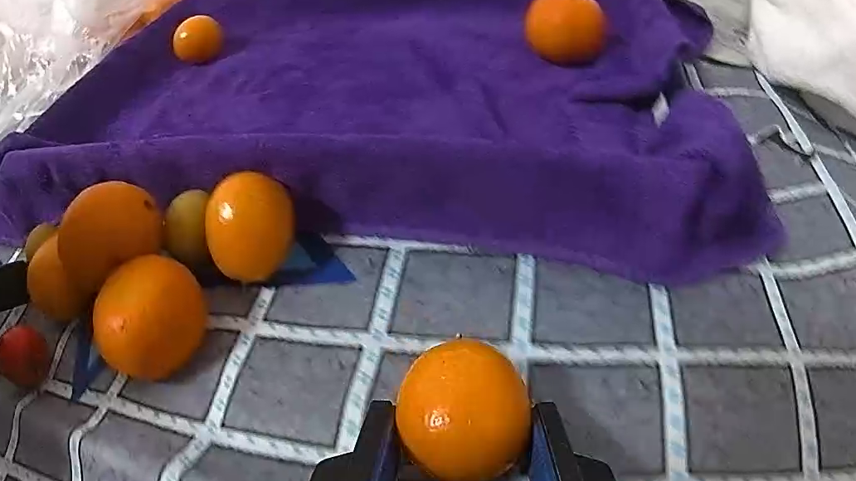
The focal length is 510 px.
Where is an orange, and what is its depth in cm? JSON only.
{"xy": [464, 405], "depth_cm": 10.4}
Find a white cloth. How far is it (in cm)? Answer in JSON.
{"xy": [842, 12], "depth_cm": 17.8}
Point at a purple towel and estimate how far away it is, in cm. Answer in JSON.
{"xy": [395, 94], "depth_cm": 23.0}
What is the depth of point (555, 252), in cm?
16.2
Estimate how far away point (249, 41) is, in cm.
29.8
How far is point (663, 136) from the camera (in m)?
0.17
